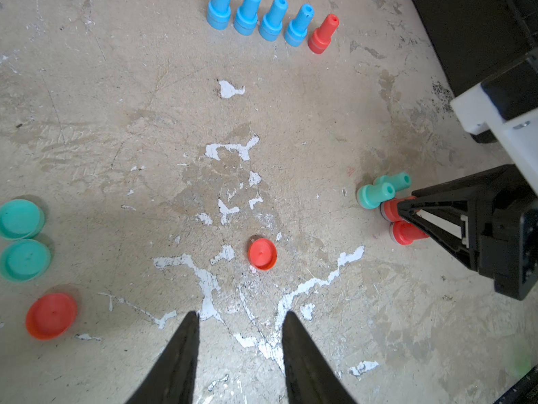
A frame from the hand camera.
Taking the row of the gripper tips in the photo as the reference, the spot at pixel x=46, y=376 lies below it.
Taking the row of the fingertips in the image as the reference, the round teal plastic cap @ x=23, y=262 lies above it.
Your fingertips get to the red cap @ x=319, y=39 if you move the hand 10.0 cm to the right, 12.2 cm up and 28.9 cm forward.
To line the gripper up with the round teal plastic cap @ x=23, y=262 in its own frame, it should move 15.0 cm to the left and 2.1 cm down.
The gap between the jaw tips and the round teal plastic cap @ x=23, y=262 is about 16.3 cm.
